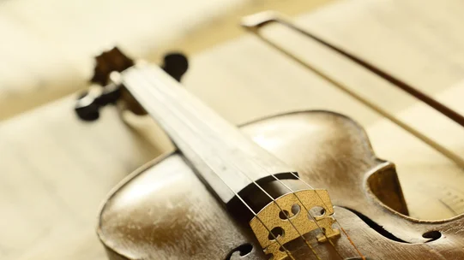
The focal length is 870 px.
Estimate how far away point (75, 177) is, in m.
0.673
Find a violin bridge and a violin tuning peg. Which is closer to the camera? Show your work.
Violin bridge: at (293, 221), depth ~ 44.6 cm
Violin tuning peg: at (96, 101), depth ~ 65.5 cm
Depths: 44.6 < 65.5
Closer: violin bridge
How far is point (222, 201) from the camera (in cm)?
49.4
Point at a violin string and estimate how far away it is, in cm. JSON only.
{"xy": [301, 203], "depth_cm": 44.7}
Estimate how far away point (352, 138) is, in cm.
53.9
